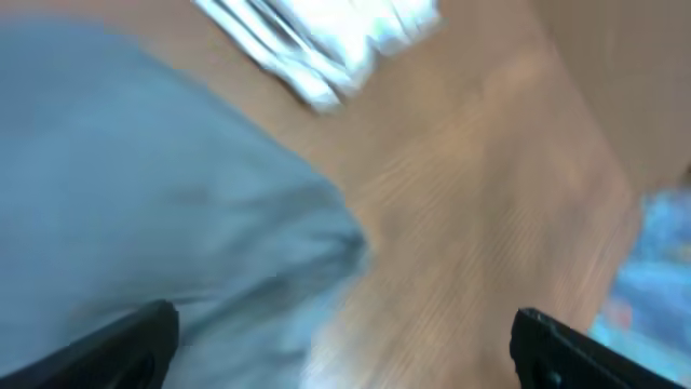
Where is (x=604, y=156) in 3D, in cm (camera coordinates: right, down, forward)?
(49.9, -7.6, 67.3)

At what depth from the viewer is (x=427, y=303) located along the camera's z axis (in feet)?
1.411

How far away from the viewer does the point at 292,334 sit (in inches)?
13.54

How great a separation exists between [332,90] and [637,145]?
65.4cm

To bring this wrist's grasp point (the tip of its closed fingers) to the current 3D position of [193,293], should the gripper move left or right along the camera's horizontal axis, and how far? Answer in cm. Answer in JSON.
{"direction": "left", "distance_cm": 13.1}

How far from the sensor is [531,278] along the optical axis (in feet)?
1.716

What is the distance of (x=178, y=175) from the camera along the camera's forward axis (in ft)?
1.068

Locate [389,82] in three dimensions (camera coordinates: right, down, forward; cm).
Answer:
(5.5, -14.7, 45.7)

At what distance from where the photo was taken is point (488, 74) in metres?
0.552

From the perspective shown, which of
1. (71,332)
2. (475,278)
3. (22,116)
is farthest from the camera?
(475,278)

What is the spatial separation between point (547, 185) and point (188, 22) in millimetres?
565

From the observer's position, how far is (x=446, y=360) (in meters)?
0.430

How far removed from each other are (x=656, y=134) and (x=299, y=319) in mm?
749

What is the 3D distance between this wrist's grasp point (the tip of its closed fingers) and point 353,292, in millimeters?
301

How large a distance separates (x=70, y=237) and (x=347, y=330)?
0.268 meters

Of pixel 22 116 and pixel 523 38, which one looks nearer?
pixel 22 116

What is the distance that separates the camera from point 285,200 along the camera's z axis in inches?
14.21

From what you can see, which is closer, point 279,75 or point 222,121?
point 222,121

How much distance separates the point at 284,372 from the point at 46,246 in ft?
0.752

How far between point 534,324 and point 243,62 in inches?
14.54

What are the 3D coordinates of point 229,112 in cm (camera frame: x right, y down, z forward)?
(-11.9, -8.4, 35.6)

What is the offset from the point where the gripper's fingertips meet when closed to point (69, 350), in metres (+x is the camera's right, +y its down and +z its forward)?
(-0.050, -0.005, -0.031)

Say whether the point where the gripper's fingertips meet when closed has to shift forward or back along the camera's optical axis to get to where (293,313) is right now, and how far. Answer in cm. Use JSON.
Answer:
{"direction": "forward", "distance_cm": 24.3}

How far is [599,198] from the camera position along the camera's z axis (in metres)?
0.643

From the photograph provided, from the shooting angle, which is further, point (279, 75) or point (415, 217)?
point (415, 217)

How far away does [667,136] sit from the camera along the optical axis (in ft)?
2.140

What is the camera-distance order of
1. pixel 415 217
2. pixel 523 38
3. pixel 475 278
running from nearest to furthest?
1. pixel 415 217
2. pixel 475 278
3. pixel 523 38
